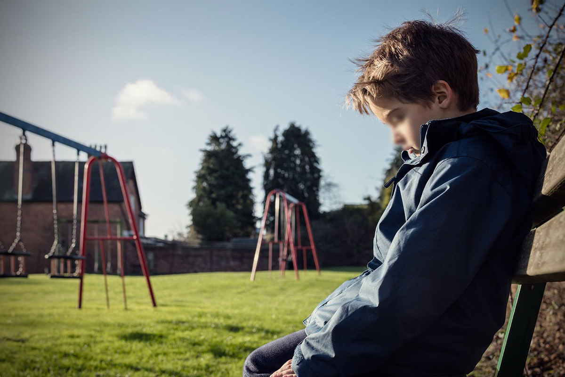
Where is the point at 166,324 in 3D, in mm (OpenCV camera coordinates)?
(-1526, 1799, 6355)

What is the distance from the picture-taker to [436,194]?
1157mm

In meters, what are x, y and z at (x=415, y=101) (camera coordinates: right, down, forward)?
(0.41, -0.26, 1.47)

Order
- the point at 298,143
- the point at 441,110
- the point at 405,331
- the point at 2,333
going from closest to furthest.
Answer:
the point at 405,331 < the point at 441,110 < the point at 2,333 < the point at 298,143

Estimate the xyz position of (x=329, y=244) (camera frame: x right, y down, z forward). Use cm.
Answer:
(326, 388, 3319)

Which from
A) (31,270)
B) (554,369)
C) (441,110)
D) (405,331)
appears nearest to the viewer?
(405,331)

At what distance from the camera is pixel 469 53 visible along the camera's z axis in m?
1.50

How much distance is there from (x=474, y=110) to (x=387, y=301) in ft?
2.63

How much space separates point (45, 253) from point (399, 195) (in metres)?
37.5

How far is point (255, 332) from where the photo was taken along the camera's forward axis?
5.79 m

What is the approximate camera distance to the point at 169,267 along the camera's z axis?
32375 millimetres

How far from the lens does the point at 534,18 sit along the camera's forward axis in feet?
11.4

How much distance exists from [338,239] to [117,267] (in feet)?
49.1

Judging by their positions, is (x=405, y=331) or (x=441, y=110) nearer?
(x=405, y=331)

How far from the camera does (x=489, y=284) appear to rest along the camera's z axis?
1.22 metres

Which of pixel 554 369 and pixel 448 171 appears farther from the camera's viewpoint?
pixel 554 369

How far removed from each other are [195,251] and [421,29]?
3181 centimetres

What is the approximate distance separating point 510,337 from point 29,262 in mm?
37299

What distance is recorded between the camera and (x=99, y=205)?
34875mm

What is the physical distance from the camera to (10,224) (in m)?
35.0

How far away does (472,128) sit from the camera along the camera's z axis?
4.16ft

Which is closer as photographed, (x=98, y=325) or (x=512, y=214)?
(x=512, y=214)

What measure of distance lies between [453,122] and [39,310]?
880cm
